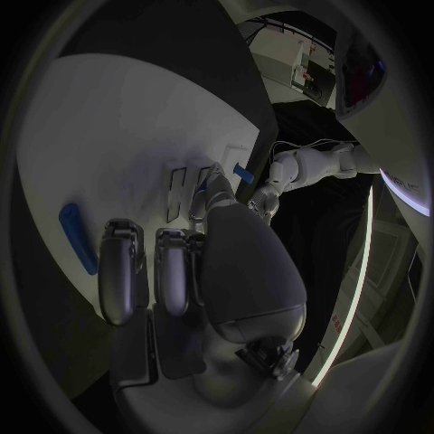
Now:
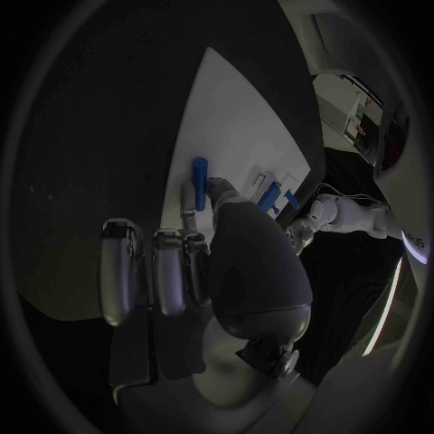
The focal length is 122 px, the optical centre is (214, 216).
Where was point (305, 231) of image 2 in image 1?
[268, 199]
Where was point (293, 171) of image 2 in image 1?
[236, 140]
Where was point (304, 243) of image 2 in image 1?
[271, 214]
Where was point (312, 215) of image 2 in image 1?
[273, 180]
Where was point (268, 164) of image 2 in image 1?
[189, 147]
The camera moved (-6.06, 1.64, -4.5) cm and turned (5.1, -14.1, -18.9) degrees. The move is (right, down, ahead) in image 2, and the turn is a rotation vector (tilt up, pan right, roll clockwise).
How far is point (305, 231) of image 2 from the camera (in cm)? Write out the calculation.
In image 1: (268, 199)
Lens distortion: too large to triangulate
Estimated depth ≈ 33.2 cm
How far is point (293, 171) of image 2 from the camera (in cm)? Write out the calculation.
In image 1: (236, 140)
Lens distortion: too large to triangulate
Estimated depth ≈ 23.4 cm
